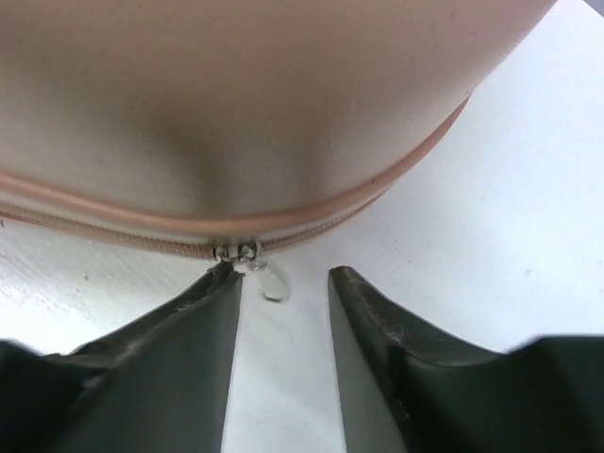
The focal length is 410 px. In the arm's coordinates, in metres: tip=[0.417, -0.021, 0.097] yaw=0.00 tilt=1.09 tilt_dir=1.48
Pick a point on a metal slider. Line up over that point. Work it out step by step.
Metal slider: pixel (235, 250)
Where the gripper would land: (259, 289)
Gap right in the picture ≈ -0.017 m
Gap up in the picture ≈ 0.007 m
Picture right, in the arm's axes = (cos(yaw), sin(yaw)) = (cos(0.00), sin(0.00)) = (1.000, 0.000)
Picture up, in the arm's axes = (-sin(yaw), cos(yaw)) = (0.000, 1.000)
Move = gap right × picture right + gap up × picture up = -0.017 × (1.000, 0.000) + 0.007 × (0.000, 1.000) = (-0.017, 0.007) m
New position = tip + move = (0.417, -0.021) + (-0.017, 0.007) = (0.400, -0.014) m
Distance to move = √((-0.017)² + 0.007²) = 0.018 m
Lined up already (within 0.02 m)? 0.018 < 0.02, so yes
